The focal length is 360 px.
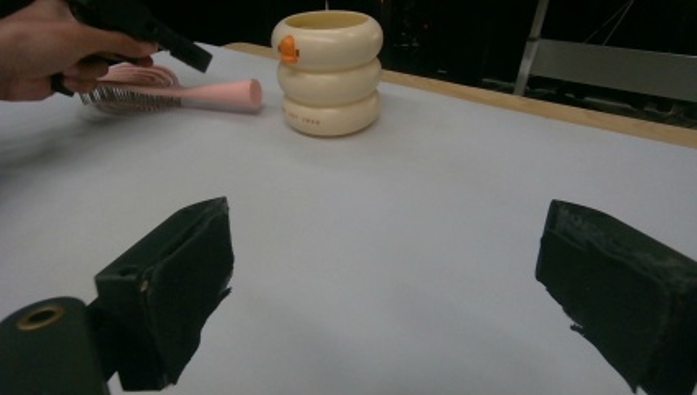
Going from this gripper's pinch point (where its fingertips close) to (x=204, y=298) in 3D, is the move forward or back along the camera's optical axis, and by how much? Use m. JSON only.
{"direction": "back", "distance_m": 0.034}

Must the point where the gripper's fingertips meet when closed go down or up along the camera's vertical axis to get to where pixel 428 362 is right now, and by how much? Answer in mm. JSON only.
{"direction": "down", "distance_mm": 74}

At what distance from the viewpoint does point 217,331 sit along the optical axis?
7.45 inches

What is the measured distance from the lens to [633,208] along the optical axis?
0.844 feet

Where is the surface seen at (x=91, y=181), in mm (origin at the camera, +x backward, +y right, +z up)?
(-303, -219, 13)

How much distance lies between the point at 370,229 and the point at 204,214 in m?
0.175

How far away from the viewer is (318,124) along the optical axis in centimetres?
33.6

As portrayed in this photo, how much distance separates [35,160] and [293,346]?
325 millimetres

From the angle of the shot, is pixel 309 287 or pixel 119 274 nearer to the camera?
pixel 119 274

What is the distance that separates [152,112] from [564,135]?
0.443 metres

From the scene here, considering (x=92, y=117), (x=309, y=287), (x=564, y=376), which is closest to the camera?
(x=564, y=376)

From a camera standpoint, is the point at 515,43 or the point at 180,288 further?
the point at 515,43

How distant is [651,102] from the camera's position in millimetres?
1665

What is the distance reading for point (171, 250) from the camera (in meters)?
0.068

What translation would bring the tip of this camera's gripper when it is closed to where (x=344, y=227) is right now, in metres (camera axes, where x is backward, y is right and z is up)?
(-0.137, -0.011, -0.015)

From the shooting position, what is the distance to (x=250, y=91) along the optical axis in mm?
377

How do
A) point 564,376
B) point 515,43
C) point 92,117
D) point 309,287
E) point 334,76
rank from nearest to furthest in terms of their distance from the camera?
1. point 564,376
2. point 309,287
3. point 334,76
4. point 92,117
5. point 515,43

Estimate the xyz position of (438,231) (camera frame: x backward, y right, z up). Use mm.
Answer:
(-244, 62, -23)

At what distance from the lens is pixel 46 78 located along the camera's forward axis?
321 millimetres

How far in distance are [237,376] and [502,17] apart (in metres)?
1.728

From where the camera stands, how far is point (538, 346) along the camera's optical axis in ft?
0.582

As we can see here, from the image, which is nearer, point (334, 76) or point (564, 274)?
point (564, 274)

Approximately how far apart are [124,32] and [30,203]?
0.567ft

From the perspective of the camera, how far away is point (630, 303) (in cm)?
6.3

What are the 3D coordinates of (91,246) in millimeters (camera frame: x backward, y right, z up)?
(-242, -175, -33)

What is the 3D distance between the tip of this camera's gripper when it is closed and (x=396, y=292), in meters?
0.107

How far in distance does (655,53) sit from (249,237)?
5.381 feet
